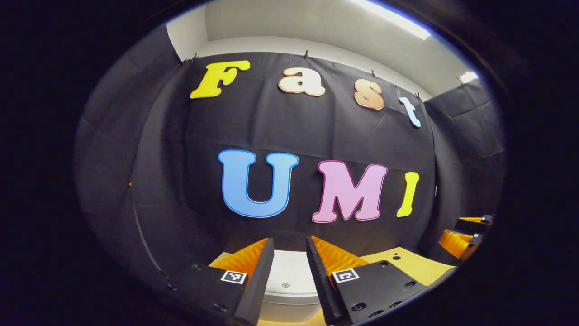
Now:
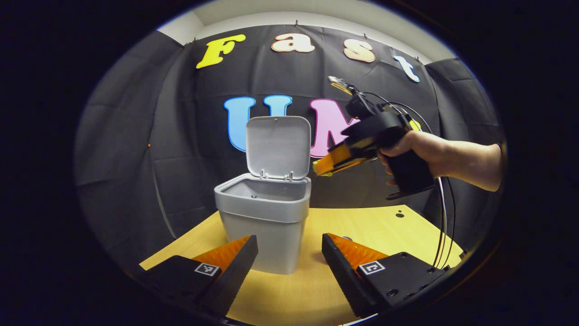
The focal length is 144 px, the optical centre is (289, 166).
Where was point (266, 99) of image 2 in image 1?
[269, 157]
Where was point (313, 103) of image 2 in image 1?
[321, 165]
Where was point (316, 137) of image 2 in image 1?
[322, 203]
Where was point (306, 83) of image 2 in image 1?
[314, 139]
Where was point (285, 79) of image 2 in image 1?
[291, 131]
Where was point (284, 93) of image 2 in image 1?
[290, 150]
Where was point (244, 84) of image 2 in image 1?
[243, 131]
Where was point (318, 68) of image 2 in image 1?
[328, 118]
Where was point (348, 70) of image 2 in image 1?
[358, 122]
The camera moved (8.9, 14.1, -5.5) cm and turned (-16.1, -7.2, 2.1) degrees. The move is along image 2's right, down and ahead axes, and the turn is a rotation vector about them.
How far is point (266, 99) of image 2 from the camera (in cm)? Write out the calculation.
In image 1: (269, 157)
Lens distortion: too large to triangulate
Estimated depth: about 57.6 cm
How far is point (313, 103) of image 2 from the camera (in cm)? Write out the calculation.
In image 1: (321, 165)
Lens distortion: too large to triangulate
Estimated depth: about 57.7 cm
